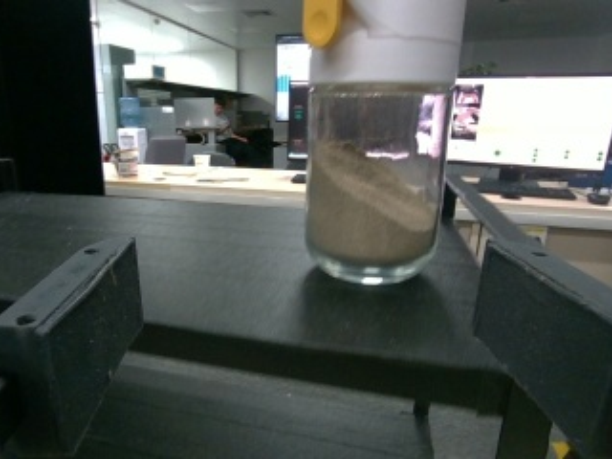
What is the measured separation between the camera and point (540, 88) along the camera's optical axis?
5.477ft

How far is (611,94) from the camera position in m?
1.594

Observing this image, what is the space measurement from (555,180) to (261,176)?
126.9 centimetres

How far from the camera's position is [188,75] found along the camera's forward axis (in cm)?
490.7

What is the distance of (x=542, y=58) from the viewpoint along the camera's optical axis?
4.893 metres

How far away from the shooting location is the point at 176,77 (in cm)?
480.5

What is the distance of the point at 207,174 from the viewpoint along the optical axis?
71.11 inches

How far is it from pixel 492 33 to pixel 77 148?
504.9 cm

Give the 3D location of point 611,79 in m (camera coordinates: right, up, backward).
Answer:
(1.085, 0.538, -1.586)

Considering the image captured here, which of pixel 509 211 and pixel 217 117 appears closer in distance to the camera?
pixel 509 211

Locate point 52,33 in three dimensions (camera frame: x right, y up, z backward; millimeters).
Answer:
(-750, 581, -1161)

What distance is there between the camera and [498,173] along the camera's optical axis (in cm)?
183.6

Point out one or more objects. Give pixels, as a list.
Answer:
- jar [381,152]

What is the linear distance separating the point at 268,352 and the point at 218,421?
199mm

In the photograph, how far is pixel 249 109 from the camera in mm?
5253

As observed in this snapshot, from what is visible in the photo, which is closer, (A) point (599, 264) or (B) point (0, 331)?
(B) point (0, 331)

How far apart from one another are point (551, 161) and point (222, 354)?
185.8cm

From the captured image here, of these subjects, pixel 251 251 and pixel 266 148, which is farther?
pixel 266 148
